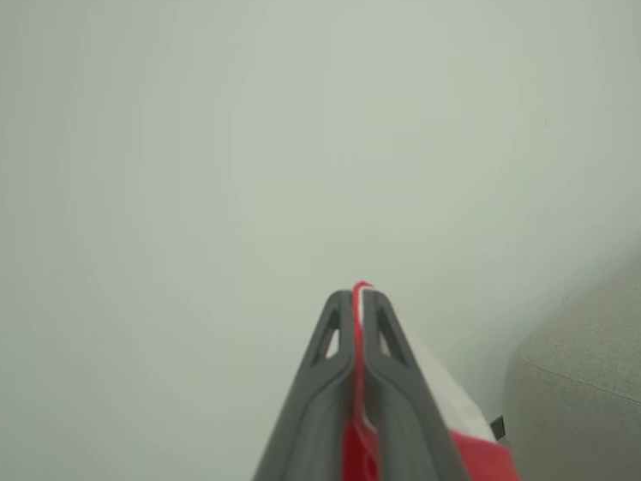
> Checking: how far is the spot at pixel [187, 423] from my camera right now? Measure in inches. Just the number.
25.8
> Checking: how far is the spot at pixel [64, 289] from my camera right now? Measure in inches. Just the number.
23.4
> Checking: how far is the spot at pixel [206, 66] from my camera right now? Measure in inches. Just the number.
24.7
